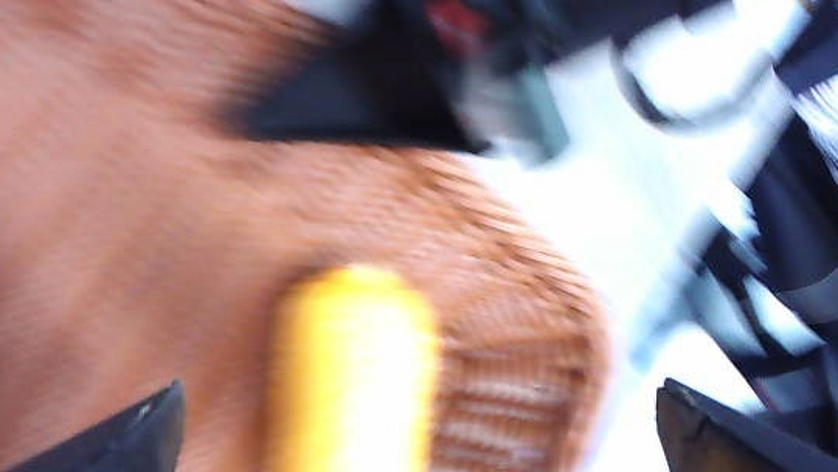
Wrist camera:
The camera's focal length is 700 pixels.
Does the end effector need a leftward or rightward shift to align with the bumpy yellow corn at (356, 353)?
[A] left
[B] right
A

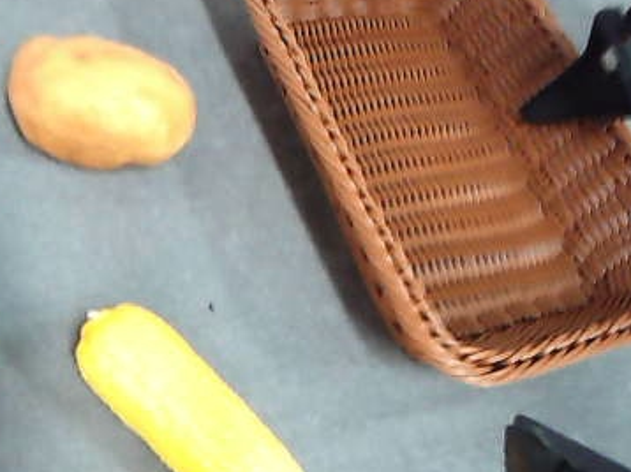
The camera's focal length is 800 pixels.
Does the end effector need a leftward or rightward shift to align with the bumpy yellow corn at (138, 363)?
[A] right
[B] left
B

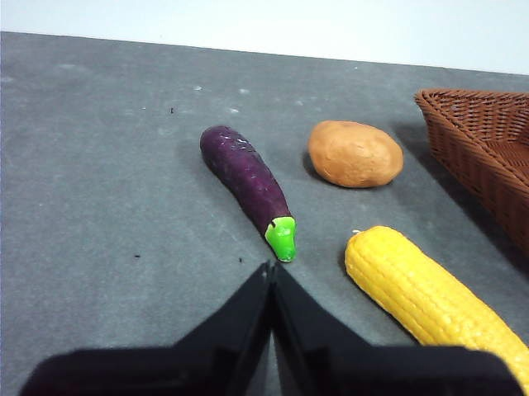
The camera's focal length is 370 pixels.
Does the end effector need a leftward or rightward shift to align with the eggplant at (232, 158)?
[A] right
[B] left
B

